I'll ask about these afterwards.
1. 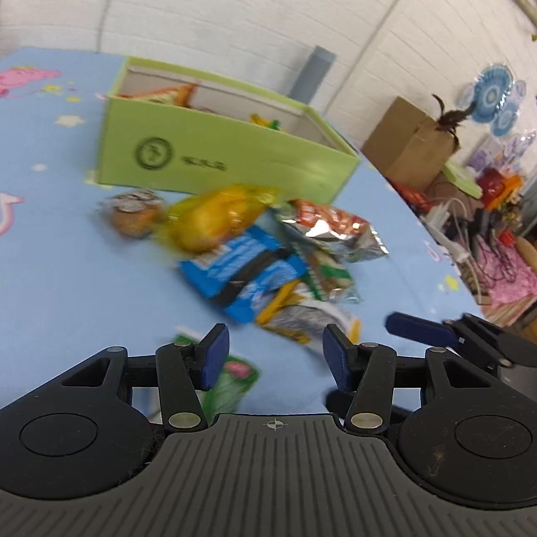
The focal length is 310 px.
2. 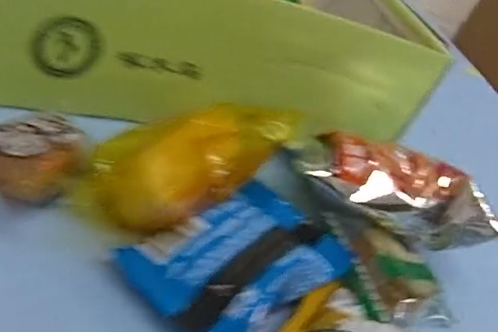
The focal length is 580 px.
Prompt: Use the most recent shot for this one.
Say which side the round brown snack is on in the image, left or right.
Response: left

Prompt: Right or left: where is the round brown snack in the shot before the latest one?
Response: left

